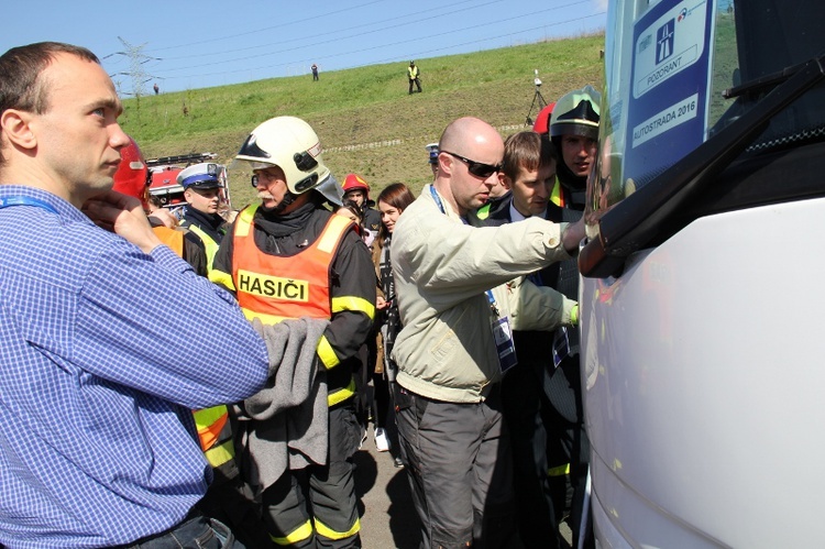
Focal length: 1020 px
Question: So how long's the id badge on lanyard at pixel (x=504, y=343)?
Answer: 0.15 m.

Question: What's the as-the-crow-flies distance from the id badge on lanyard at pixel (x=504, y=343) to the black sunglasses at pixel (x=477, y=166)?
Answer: 0.53 m.

